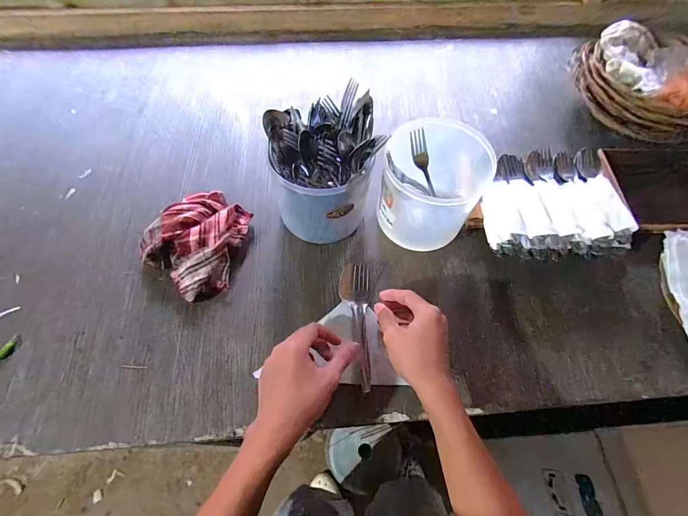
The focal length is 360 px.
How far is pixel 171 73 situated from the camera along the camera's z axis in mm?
739

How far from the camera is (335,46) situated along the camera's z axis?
78.4 cm

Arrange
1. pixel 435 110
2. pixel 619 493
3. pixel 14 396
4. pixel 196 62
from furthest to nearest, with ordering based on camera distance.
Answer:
pixel 196 62 > pixel 435 110 > pixel 619 493 > pixel 14 396

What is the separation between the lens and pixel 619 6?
2.659 feet

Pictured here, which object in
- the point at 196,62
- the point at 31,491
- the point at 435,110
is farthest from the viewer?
the point at 31,491

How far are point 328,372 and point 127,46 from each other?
2.725ft

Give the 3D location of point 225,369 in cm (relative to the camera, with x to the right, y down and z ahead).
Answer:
(-15.4, 14.4, 46.5)

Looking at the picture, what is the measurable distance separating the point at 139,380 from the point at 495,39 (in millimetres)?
947

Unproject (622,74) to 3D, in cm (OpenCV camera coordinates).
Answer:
(45.8, -30.3, 59.2)

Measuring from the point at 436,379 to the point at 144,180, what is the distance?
55.2 cm

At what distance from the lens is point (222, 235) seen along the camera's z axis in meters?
0.518

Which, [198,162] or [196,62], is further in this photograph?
[196,62]

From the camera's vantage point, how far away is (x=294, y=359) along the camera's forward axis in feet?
1.270

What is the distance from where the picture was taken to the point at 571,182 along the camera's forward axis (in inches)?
21.96

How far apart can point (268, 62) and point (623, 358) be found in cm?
82.2

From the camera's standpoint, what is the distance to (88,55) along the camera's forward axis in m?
0.764

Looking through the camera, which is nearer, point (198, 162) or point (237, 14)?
point (198, 162)

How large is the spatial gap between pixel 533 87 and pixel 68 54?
0.975m

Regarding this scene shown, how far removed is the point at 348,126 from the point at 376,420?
14.72 inches

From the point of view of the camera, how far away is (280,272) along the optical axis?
53.2 centimetres

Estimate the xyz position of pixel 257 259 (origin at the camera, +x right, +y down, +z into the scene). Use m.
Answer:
(-0.131, 0.002, 0.542)

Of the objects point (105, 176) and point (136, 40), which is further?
point (136, 40)

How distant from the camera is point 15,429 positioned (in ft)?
1.416
